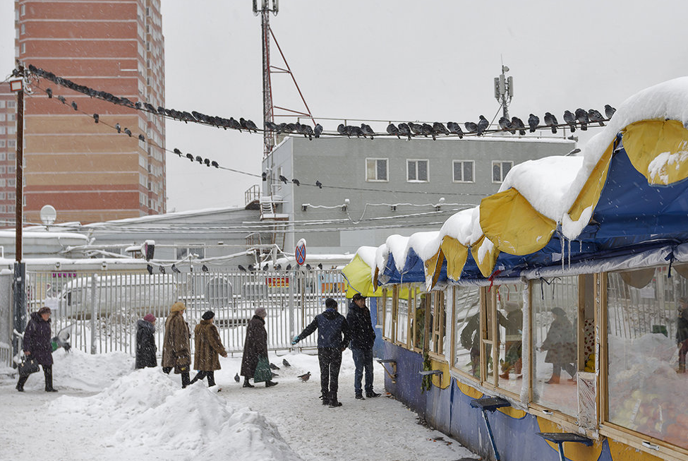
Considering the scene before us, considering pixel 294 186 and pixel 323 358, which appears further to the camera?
pixel 294 186

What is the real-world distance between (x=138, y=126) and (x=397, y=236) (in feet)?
204

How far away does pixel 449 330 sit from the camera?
31.9ft

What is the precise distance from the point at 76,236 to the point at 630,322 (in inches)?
1315

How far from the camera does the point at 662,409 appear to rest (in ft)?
15.5

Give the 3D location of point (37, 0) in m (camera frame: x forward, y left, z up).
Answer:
(67.69, 27.80, 20.88)

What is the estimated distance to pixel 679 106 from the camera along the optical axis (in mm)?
2942

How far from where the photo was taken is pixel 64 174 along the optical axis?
67.9m

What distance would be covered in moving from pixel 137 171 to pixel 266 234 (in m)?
30.3

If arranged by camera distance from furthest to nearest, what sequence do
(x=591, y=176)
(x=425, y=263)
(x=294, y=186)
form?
1. (x=294, y=186)
2. (x=425, y=263)
3. (x=591, y=176)

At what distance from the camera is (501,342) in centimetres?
778

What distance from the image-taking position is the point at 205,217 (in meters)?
44.3

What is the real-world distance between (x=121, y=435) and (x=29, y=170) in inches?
2531

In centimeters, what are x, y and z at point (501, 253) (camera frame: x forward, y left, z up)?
(724, -151, -22)

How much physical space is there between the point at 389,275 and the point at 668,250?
7928 millimetres

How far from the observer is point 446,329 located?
33.1 ft

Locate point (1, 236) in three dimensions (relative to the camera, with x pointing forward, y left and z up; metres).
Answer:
(32.77, 15.15, -0.25)

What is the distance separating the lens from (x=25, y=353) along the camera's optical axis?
1399cm

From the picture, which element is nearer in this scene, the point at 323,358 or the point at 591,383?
the point at 591,383

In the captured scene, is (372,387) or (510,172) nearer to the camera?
(510,172)

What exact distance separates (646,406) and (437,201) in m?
36.6

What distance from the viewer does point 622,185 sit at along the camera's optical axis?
383 centimetres

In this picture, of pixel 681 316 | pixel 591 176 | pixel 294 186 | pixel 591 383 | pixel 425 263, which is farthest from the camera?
pixel 294 186
